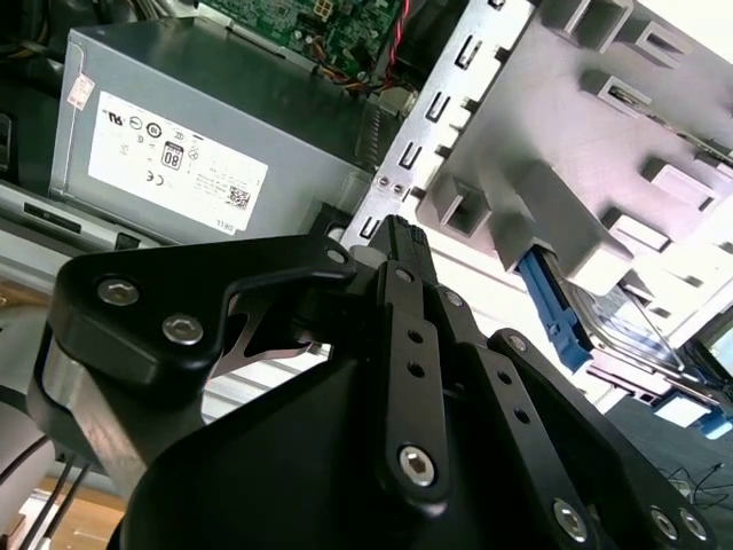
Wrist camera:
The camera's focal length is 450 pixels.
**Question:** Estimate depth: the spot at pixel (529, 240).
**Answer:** approximately 350 millimeters

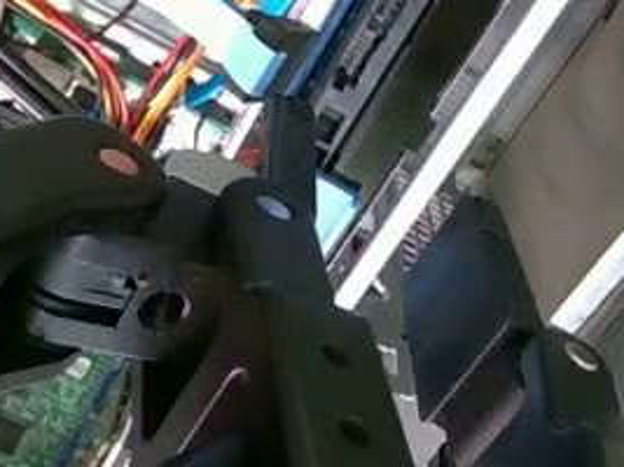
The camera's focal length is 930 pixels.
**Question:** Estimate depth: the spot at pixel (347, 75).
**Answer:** approximately 192 millimeters

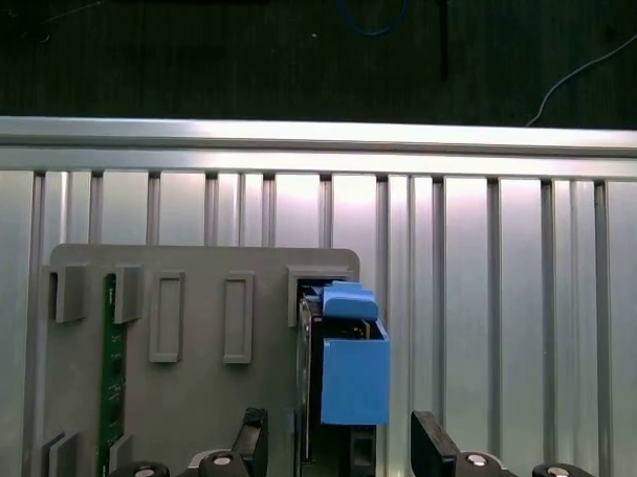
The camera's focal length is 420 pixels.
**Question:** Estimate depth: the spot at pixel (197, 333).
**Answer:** approximately 271 millimeters

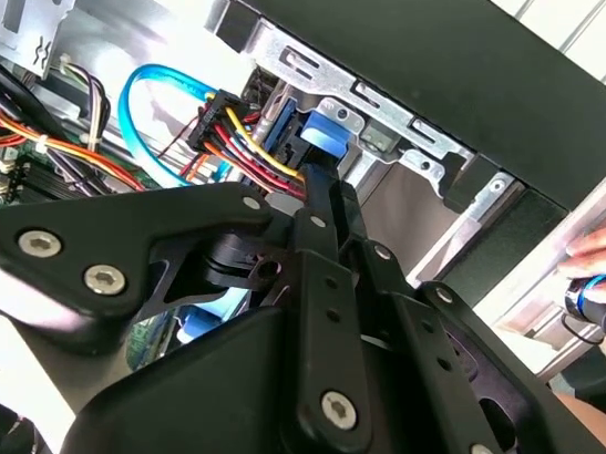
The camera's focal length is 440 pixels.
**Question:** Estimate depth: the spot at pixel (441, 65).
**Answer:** approximately 128 millimeters

